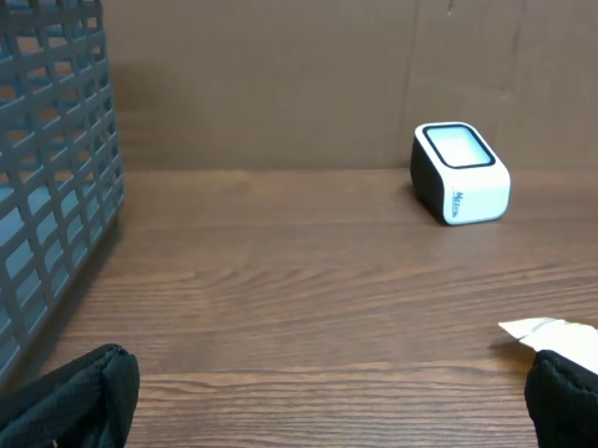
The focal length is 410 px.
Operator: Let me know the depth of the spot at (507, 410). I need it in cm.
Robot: That's 26.2 centimeters.
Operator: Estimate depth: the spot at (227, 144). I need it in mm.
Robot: Maybe 617 millimeters.
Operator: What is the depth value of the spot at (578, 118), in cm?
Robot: Estimated at 58.0 centimeters.
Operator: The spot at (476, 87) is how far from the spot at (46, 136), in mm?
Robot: It comes to 526 millimeters.
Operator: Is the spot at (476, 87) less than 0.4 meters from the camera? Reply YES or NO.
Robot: NO
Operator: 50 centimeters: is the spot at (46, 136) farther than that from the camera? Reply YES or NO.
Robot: NO
